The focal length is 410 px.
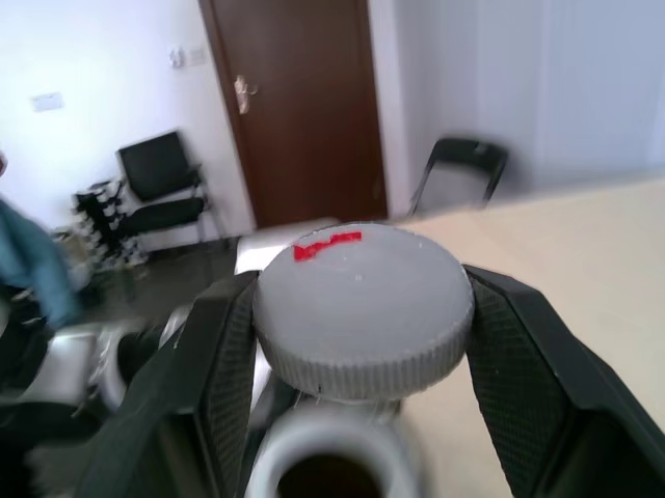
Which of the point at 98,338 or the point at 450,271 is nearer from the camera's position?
the point at 450,271

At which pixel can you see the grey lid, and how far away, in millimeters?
(362, 301), 88 millimeters

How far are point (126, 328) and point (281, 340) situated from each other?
0.280m

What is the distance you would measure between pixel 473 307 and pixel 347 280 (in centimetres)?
2.8

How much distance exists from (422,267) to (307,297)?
2.8 cm

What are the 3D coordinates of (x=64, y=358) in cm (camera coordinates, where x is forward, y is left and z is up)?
(29.3, 18.7, -8.0)

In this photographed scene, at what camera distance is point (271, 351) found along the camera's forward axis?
0.085 metres

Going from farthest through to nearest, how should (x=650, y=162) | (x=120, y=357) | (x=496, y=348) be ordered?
1. (x=650, y=162)
2. (x=120, y=357)
3. (x=496, y=348)

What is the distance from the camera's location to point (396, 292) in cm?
8.9

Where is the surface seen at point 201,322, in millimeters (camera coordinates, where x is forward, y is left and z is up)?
(74, 22, -13)

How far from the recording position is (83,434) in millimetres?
287

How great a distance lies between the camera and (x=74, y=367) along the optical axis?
289mm

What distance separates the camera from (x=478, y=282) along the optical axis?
3.53 inches

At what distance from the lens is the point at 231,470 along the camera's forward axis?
7.1 centimetres

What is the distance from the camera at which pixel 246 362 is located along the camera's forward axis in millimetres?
85

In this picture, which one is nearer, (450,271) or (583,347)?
(583,347)

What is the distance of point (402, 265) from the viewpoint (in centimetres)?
9.7

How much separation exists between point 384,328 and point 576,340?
0.033 metres
